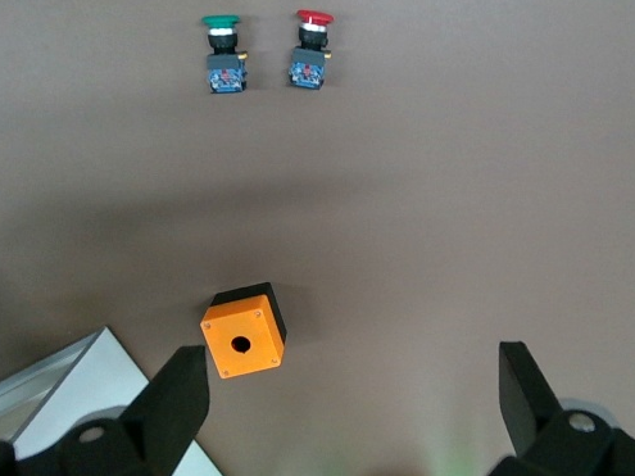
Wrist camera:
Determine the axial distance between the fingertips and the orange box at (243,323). 37.8 centimeters
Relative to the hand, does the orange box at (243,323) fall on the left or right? left
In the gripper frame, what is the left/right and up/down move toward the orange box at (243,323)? left by 14.7 centimeters and down by 15.6 centimeters
